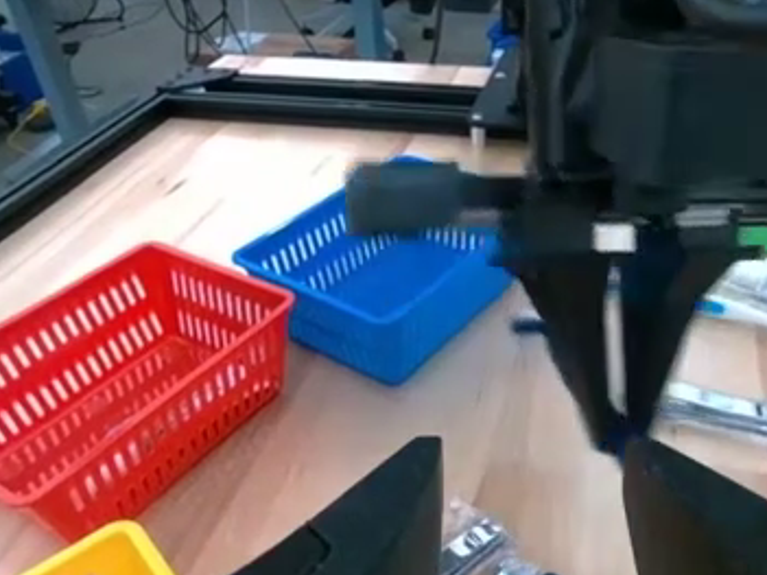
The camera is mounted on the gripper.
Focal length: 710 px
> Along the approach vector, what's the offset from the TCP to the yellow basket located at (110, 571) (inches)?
~4.1 in
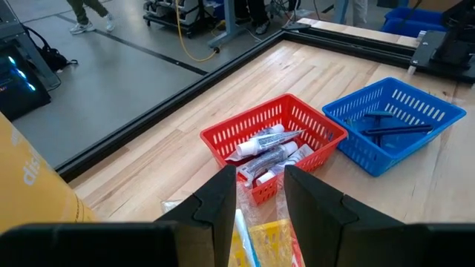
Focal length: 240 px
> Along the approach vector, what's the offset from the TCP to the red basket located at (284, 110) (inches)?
~10.0 in
